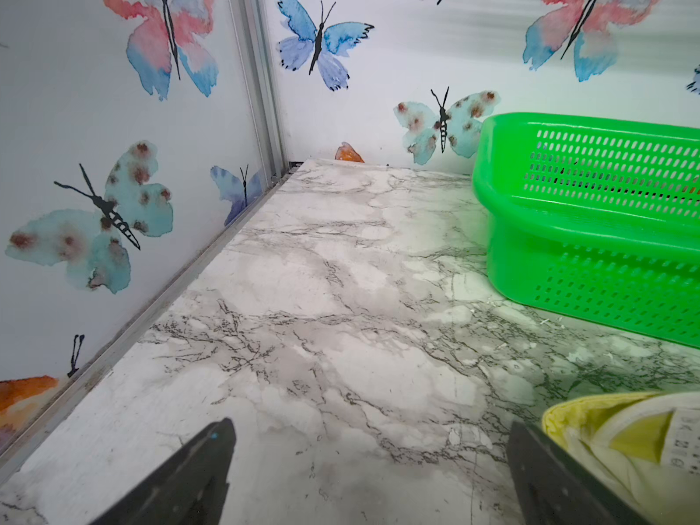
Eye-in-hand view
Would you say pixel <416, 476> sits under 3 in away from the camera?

No

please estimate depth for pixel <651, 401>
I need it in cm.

That's 13 cm.

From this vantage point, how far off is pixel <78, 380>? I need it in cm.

The depth is 27 cm.

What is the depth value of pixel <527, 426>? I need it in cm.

I'd say 9 cm.

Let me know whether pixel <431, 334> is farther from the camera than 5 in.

Yes

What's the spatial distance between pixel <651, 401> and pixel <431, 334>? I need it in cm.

Straight line: 13 cm.

